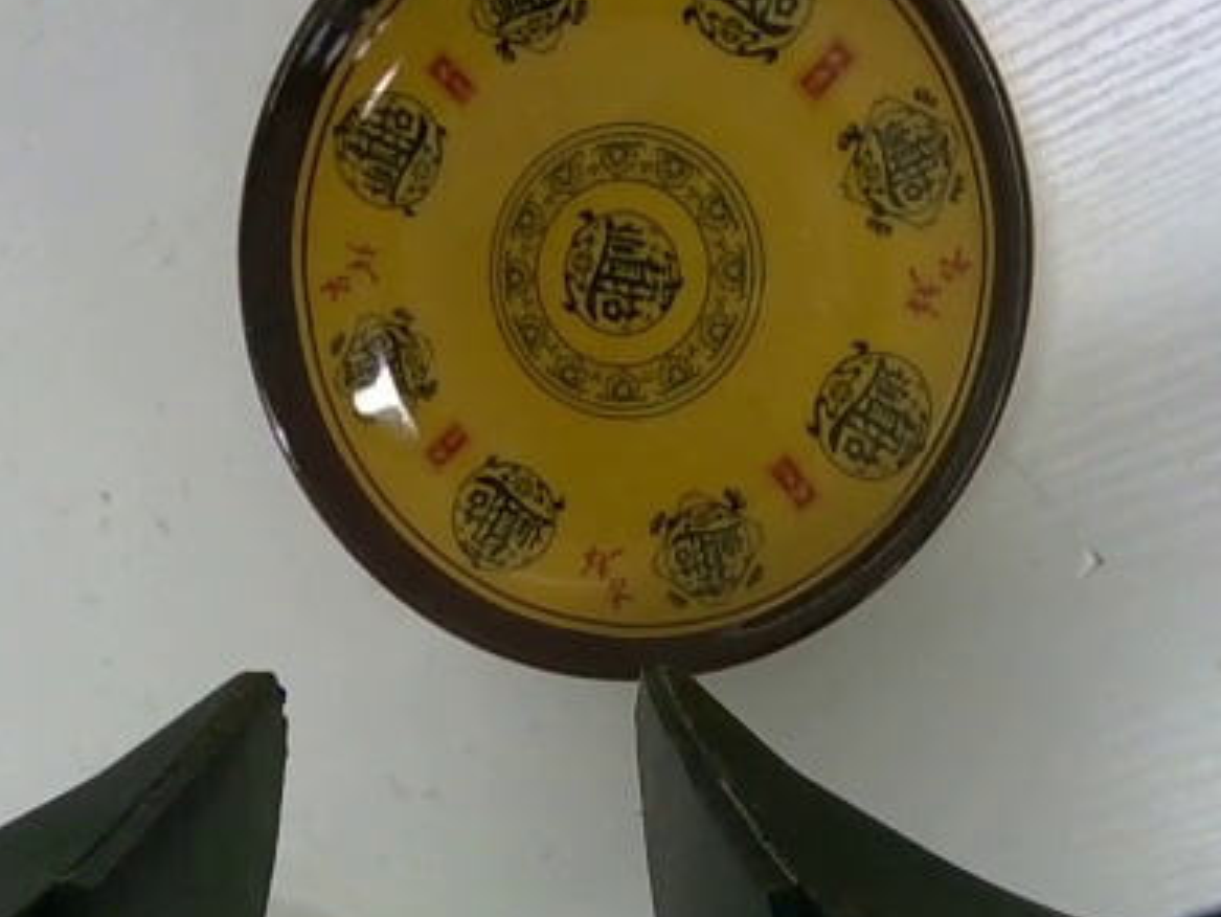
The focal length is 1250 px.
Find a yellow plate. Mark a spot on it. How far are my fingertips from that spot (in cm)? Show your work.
Where the fingertips would meet: pixel (458, 697), depth: about 14.9 cm
Yellow plate: pixel (638, 243), depth: about 23.3 cm
Ahead = object depth - fingertip depth = 23.3 - 14.9 = 8.4 cm
Right of the fingertips: about 3.1 cm
Down from the fingertips: about -7.4 cm
Distance = sqrt(ahead^2 + right^2 + down^2) = sqrt(8.4^2 + 3.1^2 + (-7.4)^2) = 11.6 cm
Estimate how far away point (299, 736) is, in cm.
29.6
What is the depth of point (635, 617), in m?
0.245
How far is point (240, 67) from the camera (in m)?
0.266
